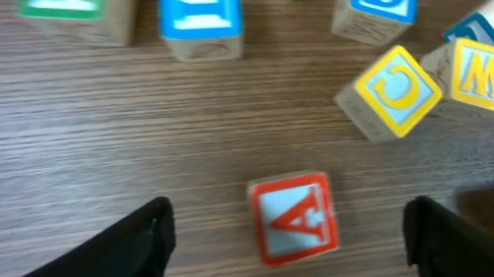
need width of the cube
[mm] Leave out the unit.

29

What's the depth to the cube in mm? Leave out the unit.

120

